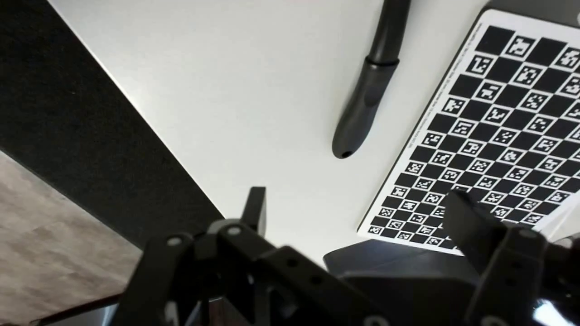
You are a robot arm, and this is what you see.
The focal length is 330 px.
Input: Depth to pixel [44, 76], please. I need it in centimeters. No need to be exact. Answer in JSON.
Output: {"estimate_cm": 110}
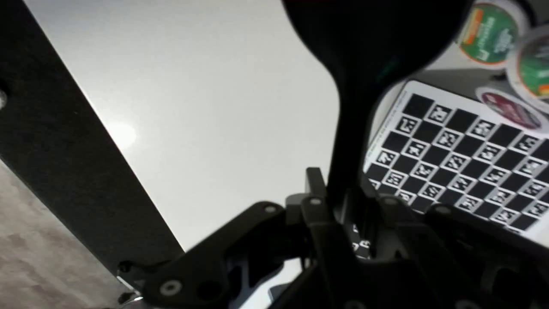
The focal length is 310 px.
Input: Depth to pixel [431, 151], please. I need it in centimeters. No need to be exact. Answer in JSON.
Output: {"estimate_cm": 30}
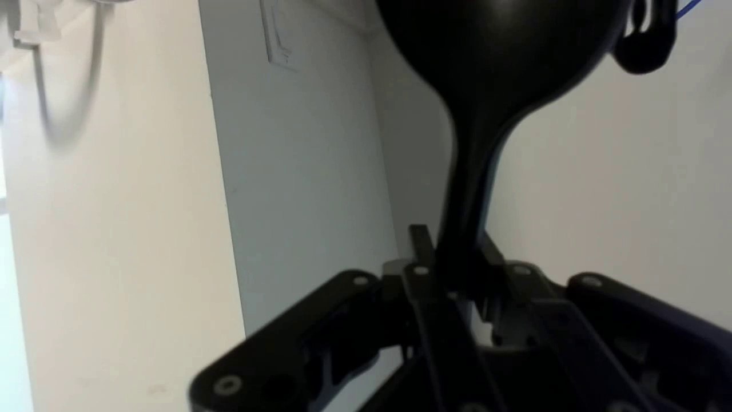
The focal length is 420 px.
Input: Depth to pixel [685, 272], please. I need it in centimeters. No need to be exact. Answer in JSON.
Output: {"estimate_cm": 67}
